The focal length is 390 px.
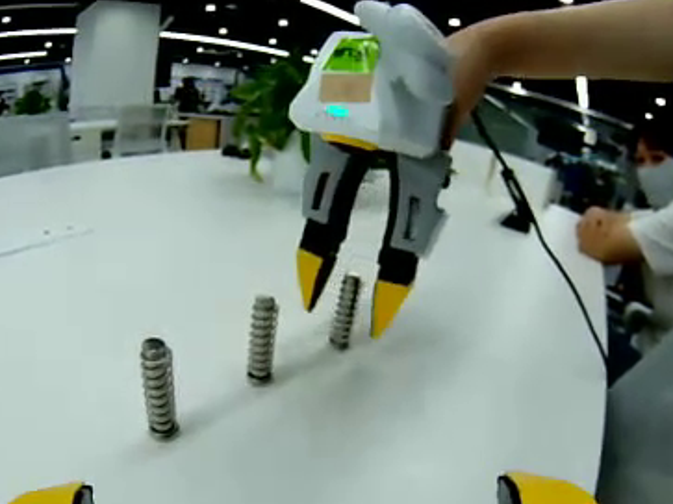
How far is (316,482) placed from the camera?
0.568ft

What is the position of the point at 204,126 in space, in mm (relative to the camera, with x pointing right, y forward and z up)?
(-1418, 4066, 1431)

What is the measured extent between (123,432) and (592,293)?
64.8 cm

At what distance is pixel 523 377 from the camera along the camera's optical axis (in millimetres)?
294

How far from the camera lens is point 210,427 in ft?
0.640

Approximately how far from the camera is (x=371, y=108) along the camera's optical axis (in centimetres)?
17.1

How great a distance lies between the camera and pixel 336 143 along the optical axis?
0.794 ft

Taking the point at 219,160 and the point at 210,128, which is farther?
the point at 210,128

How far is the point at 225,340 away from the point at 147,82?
5.579 metres

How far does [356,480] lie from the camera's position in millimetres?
178

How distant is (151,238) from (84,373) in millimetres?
264

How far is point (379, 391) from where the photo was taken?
0.825 ft

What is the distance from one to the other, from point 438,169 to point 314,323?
0.541 feet

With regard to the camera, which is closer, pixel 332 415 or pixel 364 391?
pixel 332 415

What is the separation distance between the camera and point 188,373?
234 millimetres

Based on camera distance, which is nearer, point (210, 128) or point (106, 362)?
point (106, 362)

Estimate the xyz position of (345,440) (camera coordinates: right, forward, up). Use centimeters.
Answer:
(0.7, 20.5, -10.6)
